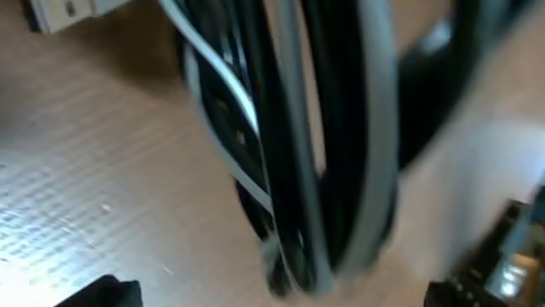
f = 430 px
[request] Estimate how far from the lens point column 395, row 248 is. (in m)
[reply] approximately 0.330 m
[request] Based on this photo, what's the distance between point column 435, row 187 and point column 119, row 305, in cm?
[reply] approximately 31.5 cm
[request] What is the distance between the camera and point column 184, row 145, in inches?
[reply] approximately 6.5 in
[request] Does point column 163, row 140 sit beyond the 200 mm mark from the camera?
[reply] nope
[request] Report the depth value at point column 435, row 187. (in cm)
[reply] approximately 35.9 cm
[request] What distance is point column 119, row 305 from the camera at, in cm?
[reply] approximately 9.4 cm
